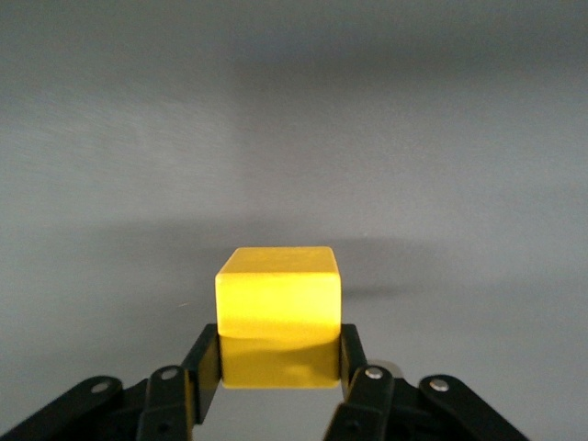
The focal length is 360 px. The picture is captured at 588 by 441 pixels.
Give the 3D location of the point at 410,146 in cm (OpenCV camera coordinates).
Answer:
(7.8, -5.1, 24.2)

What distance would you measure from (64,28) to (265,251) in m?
0.207

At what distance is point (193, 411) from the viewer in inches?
4.62

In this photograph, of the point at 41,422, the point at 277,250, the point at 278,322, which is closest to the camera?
the point at 41,422

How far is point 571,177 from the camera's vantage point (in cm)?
24.4

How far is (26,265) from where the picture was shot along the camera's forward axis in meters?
0.260

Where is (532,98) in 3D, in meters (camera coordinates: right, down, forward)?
(0.158, -0.083, 0.236)

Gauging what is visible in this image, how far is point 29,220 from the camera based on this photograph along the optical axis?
254 mm

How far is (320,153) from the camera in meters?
0.243

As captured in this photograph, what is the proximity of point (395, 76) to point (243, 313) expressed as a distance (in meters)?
0.185

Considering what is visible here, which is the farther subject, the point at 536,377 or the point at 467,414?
the point at 536,377

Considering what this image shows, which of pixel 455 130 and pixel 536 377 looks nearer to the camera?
pixel 455 130

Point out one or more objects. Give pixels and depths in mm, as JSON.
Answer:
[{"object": "block", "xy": [278, 289], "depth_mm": 136}]

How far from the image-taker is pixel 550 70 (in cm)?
23.3

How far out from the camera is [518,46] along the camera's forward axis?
231mm

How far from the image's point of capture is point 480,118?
9.38 inches

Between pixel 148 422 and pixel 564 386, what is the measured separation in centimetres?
31.1

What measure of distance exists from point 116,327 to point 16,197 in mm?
118
